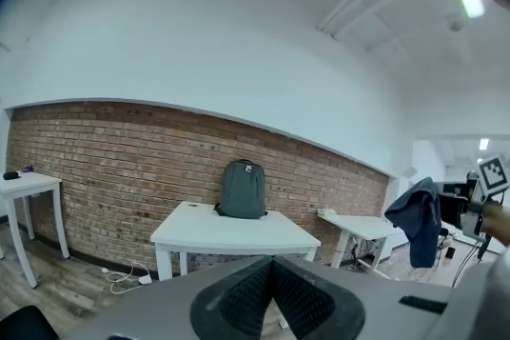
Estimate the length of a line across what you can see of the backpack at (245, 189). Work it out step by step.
Physical size ≈ 26.9 cm
Edge pixels: (223, 189), (264, 189)
Apparent size = 264 - 223 = 41 px
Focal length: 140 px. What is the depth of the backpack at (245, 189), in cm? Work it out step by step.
Distance = focal length × physical size / apparent size = 140 × 26.9 / 41 = 91.9 cm
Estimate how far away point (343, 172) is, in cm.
148.6
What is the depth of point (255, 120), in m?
0.958
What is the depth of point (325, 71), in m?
1.072
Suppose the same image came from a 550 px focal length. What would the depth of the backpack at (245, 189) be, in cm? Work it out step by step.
Distance = focal length × physical size / apparent size = 550 × 26.9 / 41 = 360.9 cm
